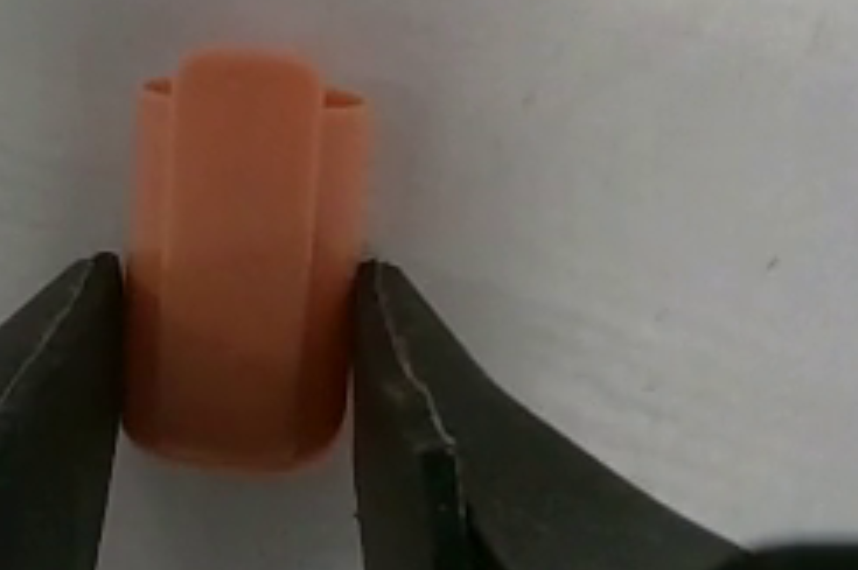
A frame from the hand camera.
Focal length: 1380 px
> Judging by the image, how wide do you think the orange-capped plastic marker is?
2.3 cm
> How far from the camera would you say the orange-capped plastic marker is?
13.4 cm
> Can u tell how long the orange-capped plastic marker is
4.3 cm
